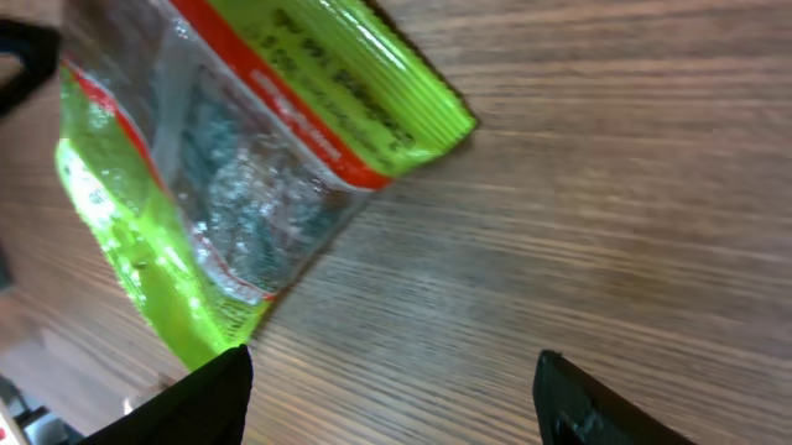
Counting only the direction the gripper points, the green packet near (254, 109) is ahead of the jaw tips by 3.9 cm.
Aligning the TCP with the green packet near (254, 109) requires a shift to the left.
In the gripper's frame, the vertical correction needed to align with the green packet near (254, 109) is 5.4 cm up.
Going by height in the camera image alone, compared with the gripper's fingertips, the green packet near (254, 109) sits higher.
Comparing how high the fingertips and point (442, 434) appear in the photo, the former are higher.
